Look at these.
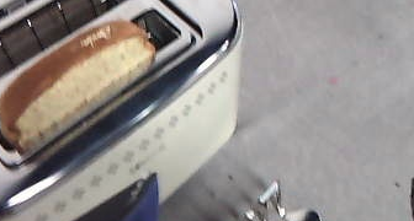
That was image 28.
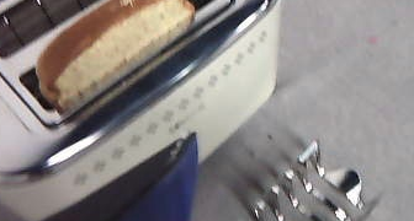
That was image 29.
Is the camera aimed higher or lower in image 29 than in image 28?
Lower
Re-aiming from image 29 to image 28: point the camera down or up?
Up
